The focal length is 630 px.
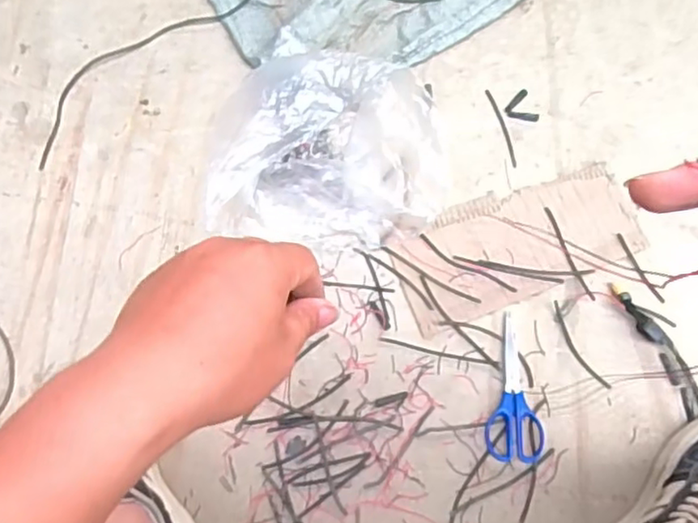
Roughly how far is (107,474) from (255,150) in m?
0.496

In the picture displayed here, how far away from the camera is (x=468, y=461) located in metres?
0.704

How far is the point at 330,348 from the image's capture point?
2.431 feet

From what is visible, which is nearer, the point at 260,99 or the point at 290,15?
the point at 260,99

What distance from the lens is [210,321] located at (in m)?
0.254

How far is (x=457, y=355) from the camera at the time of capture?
0.738 metres

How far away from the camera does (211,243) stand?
0.286m

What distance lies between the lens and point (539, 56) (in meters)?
0.851

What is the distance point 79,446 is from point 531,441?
58.5 centimetres

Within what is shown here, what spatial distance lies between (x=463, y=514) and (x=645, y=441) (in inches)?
8.74

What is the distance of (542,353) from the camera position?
736 mm

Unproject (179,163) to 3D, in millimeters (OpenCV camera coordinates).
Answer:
(-218, -125, 810)

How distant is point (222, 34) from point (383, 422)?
0.554m

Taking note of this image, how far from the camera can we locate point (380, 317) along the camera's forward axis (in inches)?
29.52

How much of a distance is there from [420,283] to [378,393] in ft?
0.456

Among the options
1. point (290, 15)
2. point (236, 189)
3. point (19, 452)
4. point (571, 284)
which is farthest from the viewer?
point (290, 15)

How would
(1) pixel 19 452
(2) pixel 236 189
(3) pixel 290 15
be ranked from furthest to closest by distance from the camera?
(3) pixel 290 15 → (2) pixel 236 189 → (1) pixel 19 452

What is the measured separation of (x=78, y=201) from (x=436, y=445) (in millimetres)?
530

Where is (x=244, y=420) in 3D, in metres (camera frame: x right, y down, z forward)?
(-0.118, 0.181, 0.717)

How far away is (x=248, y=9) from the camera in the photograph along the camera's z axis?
0.865 metres

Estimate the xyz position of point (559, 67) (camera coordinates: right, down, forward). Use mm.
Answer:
(282, -260, 845)

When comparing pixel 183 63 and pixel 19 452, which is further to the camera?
pixel 183 63

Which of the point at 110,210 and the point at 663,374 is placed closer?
the point at 663,374
